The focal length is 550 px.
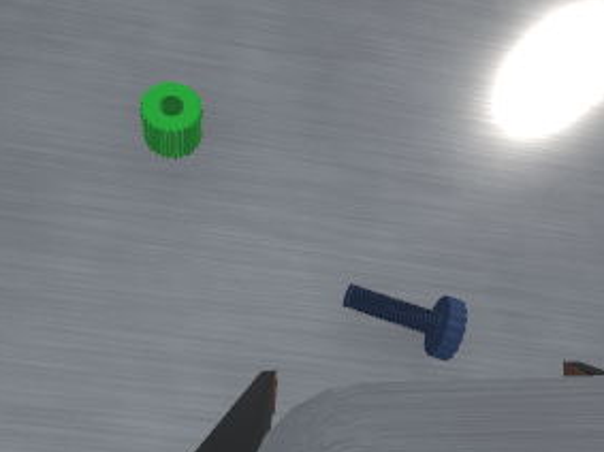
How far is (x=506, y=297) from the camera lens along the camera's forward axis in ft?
0.622

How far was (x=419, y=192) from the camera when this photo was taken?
20.0cm

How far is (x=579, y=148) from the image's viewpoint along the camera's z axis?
22.2cm

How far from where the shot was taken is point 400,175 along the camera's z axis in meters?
0.202

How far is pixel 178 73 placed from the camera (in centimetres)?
20.2

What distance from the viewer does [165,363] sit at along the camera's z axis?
0.161 meters

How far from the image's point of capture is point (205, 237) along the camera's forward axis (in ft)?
0.586

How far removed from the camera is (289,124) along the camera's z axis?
0.202m

